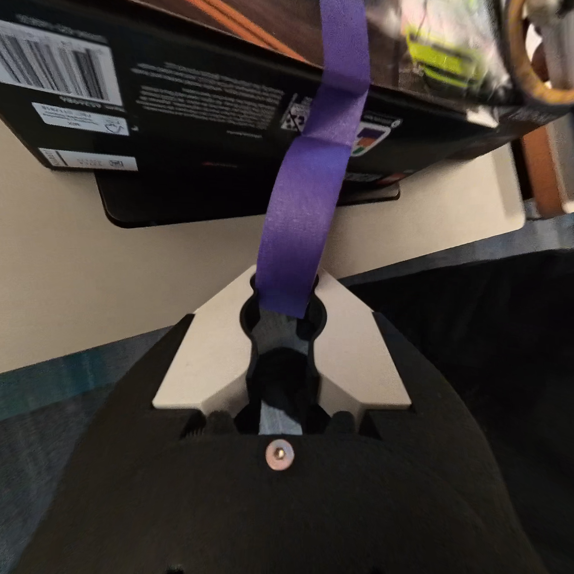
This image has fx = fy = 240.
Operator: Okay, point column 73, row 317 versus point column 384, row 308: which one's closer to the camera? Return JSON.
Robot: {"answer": "point column 73, row 317"}
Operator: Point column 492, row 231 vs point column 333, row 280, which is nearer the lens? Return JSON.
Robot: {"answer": "point column 333, row 280"}
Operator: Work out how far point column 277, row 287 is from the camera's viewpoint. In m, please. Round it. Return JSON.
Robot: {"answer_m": 0.11}
